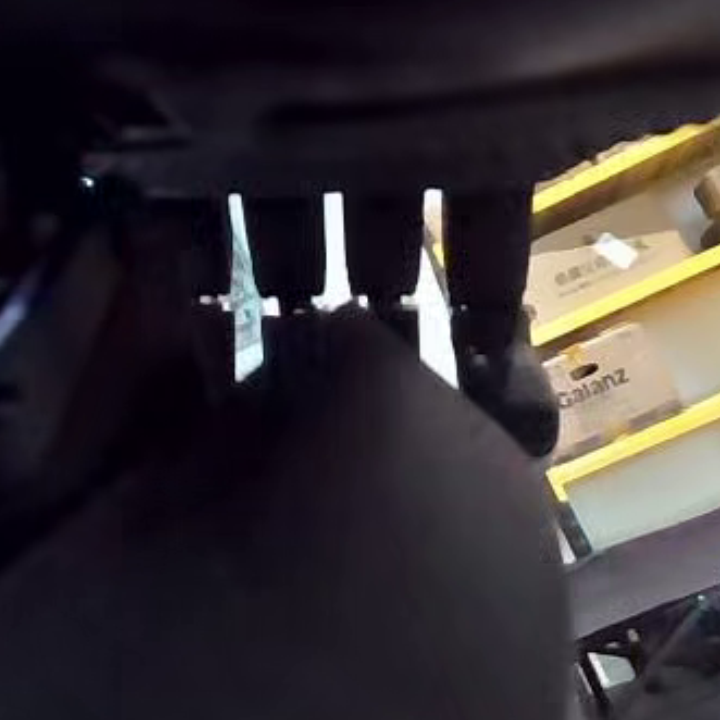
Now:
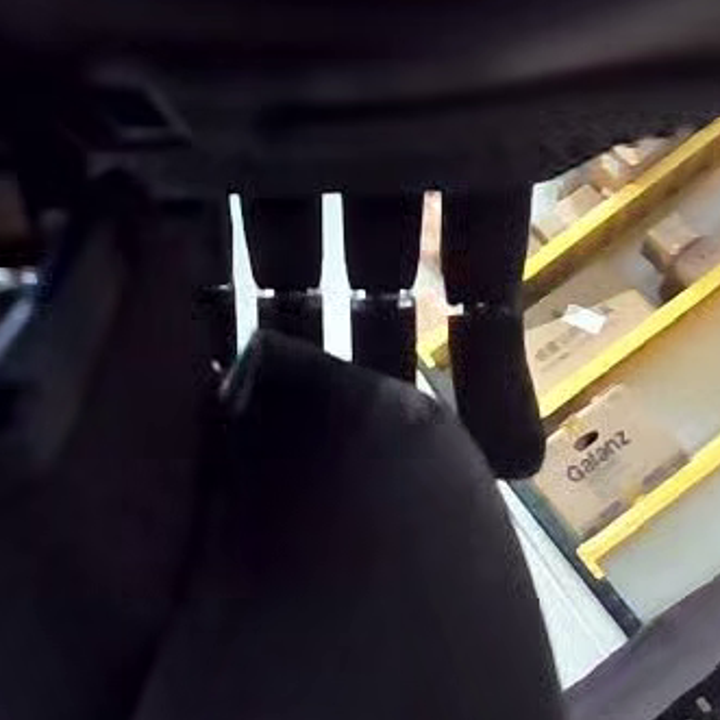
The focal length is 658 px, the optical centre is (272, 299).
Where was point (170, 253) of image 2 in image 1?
on the gripper
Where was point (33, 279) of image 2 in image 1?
moved
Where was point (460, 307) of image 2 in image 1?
on the gripper
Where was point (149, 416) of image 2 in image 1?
on the gripper
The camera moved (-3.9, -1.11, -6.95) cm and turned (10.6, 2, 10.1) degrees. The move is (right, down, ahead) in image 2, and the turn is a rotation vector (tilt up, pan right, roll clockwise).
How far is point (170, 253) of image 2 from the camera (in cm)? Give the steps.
Match in image 1: it moves with the camera, so can't triangulate
Depth ≈ 6.2 cm
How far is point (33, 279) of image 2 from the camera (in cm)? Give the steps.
Match in image 1: it moved, so can't triangulate
Depth ≈ 5.1 cm
